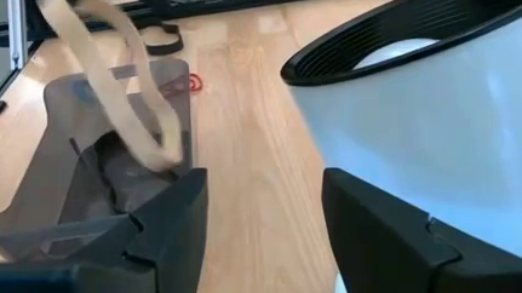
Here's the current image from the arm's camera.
In which direction and by how much should the end effector translate sideways to align with the bin located at (67, 212) in cm? left: 14.9
In the tool frame, what's the up/down move from the current aim to the cup located at (466, 78) in cm? up: 2.9
How far to the left or right of where the gripper is pointing is the cup located at (466, 78) in cm? right: 5.4
Along the approach vector, what's the offset from the TCP to the bin located at (67, 212) in cm? 19.0
How far into the scene is the cup located at (466, 78), counting from the camera in cm? 10.4
in gripper-cam coordinates, is the bin located at (67, 212) an up move or a down move? down
